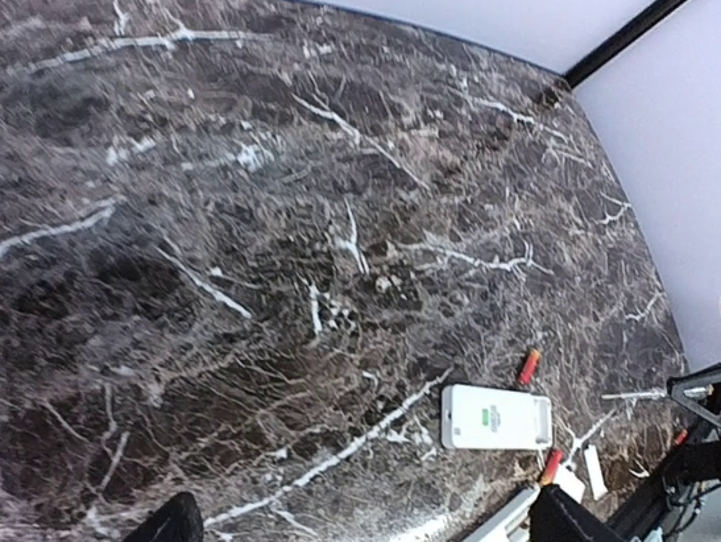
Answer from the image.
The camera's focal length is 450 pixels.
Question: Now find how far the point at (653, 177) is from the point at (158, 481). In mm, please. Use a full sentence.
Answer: Going straight from the point at (158, 481) to the point at (653, 177) covers 931mm.

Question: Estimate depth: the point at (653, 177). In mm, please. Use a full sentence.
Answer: The depth of the point at (653, 177) is 758mm.

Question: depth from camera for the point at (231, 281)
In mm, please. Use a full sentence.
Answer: In this image, the depth of the point at (231, 281) is roughly 326mm.

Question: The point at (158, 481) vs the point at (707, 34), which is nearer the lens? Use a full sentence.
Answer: For the point at (158, 481) versus the point at (707, 34), closer to the camera is the point at (158, 481).

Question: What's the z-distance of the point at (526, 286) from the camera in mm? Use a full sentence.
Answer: The point at (526, 286) lies at roughly 487mm from the camera.

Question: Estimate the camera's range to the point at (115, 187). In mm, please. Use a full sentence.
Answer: The point at (115, 187) is at a depth of 305mm.

